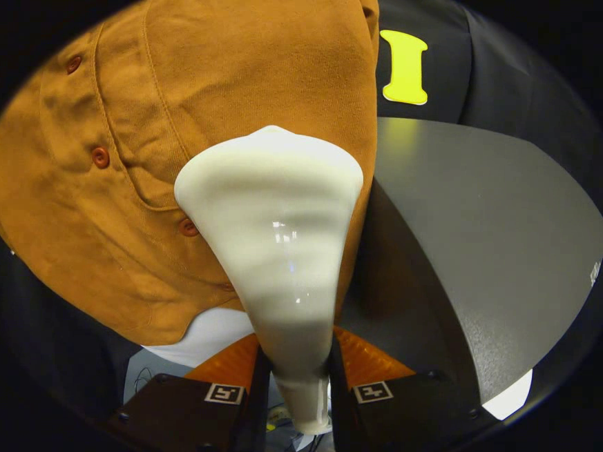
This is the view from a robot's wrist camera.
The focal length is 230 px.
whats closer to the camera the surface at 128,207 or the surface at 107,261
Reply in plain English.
Looks like the surface at 128,207.
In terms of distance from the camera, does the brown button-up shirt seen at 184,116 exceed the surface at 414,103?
No
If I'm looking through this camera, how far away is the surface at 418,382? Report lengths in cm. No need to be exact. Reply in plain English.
It's 6 cm away.
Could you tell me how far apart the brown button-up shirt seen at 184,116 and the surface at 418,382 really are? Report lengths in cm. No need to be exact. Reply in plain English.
roughly 17 cm
